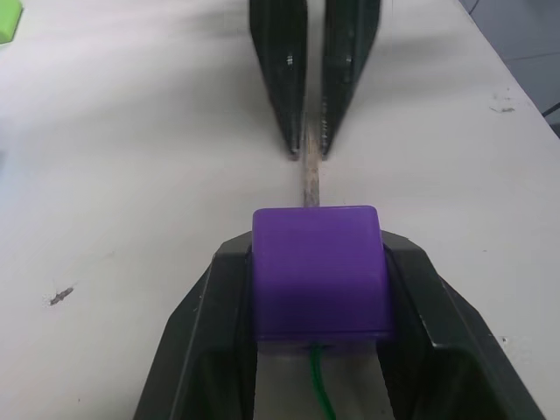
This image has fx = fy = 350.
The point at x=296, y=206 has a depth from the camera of 10.8 centimetres.
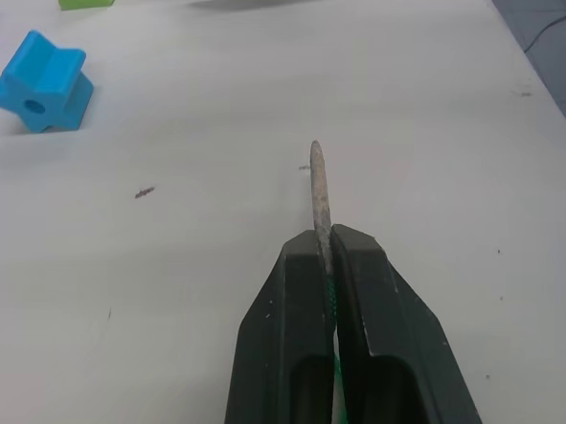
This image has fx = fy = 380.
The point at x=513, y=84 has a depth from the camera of 15.5 centimetres.
